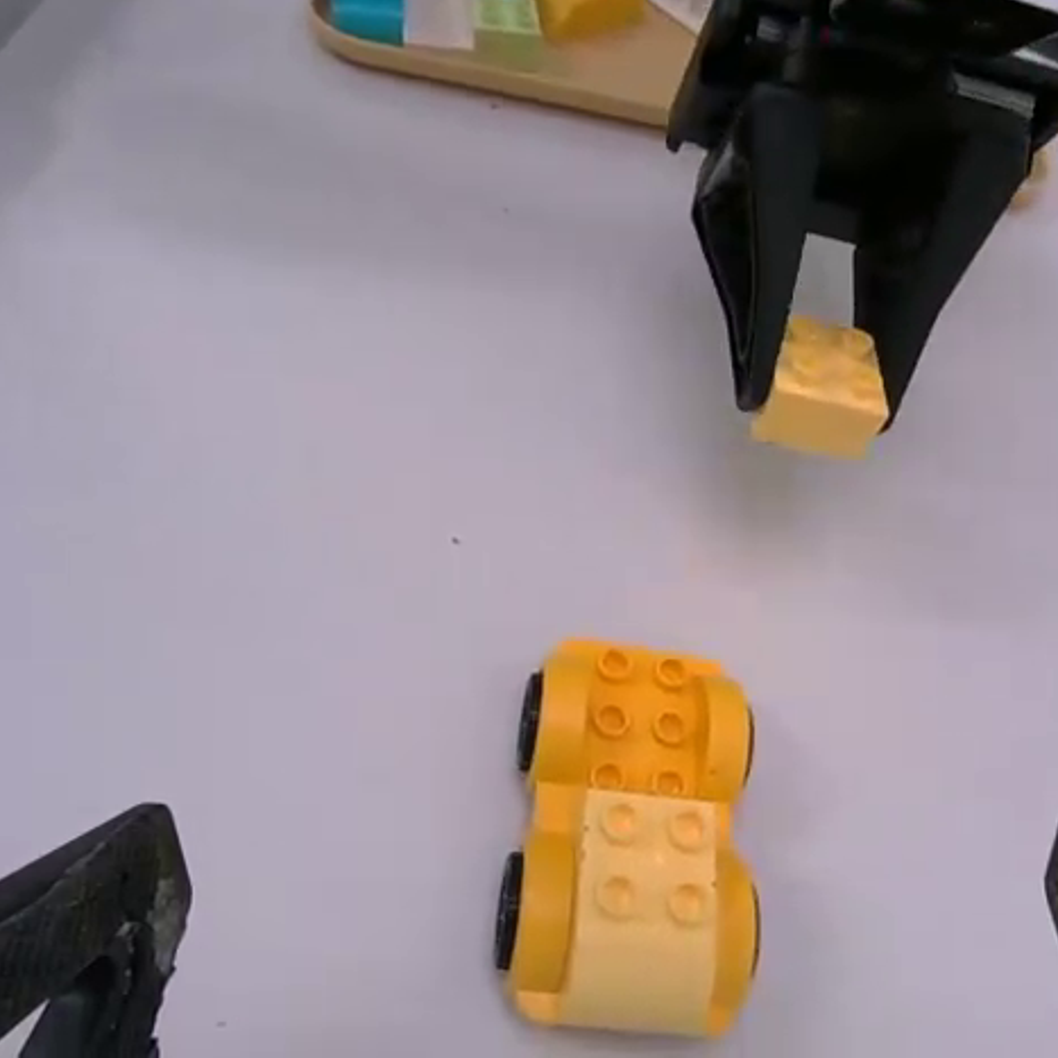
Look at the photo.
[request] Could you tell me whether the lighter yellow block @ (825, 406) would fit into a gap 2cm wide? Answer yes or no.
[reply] no
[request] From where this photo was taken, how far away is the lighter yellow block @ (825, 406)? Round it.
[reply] ~23cm
